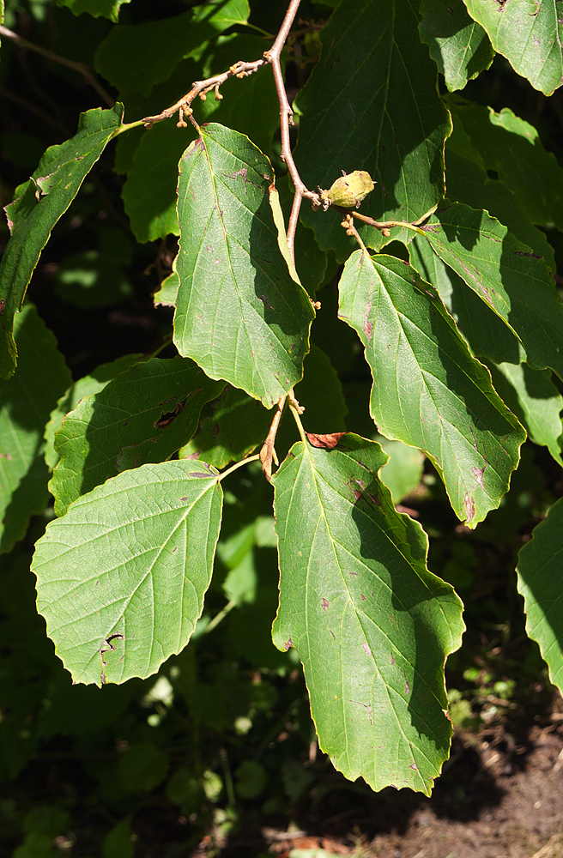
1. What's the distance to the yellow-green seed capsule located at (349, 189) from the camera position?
256 mm
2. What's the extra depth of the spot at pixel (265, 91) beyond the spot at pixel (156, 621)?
72 mm
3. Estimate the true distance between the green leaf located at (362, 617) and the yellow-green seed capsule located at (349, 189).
118 mm
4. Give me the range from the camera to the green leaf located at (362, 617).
254 mm
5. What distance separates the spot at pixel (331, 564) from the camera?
256 mm
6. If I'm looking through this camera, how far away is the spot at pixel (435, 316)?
258 mm
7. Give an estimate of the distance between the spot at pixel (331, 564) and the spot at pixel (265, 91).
170 mm
